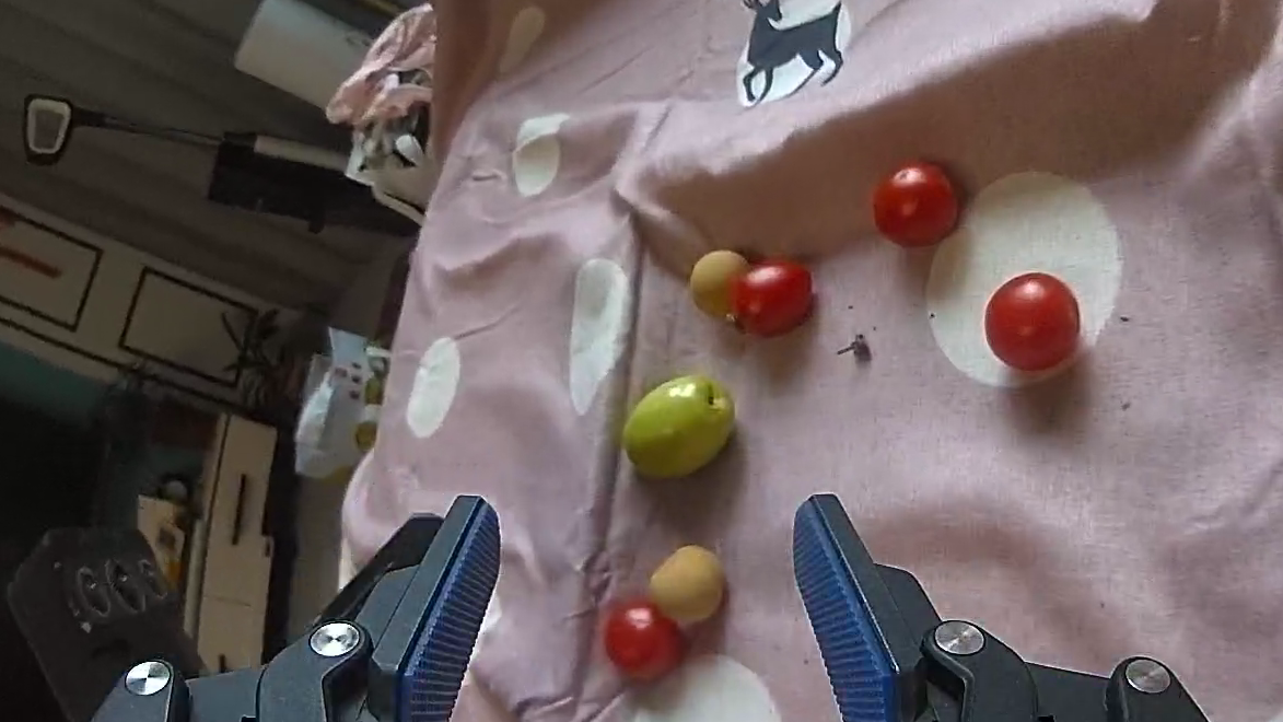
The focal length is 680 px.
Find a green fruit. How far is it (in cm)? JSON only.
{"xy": [681, 421], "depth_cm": 24.1}
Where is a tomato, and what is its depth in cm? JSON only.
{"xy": [1027, 322], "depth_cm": 16.3}
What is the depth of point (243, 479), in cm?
179.9
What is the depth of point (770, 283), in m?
0.241
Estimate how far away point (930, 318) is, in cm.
20.9
